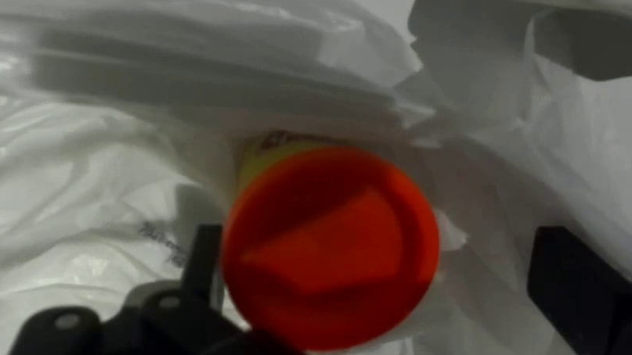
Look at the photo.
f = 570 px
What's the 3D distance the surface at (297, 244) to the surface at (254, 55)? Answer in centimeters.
5.4 cm

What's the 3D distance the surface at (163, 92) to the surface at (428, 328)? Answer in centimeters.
12.4 cm

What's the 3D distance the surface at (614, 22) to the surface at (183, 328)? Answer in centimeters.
15.8 cm

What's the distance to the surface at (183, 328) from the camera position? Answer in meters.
0.105 m

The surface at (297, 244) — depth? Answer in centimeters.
13.3 cm

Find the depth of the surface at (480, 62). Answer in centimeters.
17.8 cm

